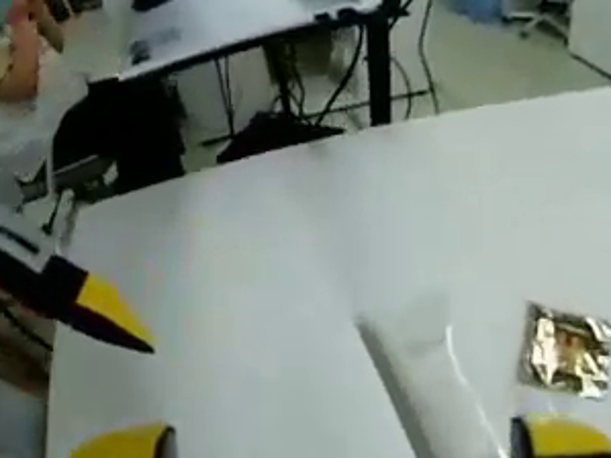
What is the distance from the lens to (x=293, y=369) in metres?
0.253

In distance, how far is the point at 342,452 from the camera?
0.687 feet

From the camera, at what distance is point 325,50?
212.2 centimetres

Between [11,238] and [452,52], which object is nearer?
[11,238]

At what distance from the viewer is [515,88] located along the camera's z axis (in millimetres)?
2001

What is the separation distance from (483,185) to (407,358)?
0.200m

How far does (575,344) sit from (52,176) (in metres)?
1.278

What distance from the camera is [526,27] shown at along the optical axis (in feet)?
8.815

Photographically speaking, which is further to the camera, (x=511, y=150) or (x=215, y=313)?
(x=511, y=150)

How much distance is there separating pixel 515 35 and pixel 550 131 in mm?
2831

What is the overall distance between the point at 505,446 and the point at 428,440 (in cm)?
4.5

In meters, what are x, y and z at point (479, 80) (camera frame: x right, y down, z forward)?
(0.929, -0.813, 2.092)

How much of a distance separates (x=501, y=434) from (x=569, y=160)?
0.976 feet

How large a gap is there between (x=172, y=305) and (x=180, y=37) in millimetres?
265

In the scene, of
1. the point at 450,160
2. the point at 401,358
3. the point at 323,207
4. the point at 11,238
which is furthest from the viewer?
the point at 450,160

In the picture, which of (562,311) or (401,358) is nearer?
(401,358)

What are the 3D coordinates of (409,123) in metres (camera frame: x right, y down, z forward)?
(0.112, -0.115, 0.446)

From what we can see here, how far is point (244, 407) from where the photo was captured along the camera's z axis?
0.776 feet

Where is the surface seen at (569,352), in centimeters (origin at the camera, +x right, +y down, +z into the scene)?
(16.5, 7.9, 22.6)

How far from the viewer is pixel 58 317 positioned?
0.606 feet

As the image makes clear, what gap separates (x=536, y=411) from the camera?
205 millimetres

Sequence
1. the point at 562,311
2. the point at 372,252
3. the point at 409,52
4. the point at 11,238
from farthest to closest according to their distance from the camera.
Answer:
the point at 409,52, the point at 372,252, the point at 562,311, the point at 11,238

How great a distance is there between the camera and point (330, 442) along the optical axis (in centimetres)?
21.5
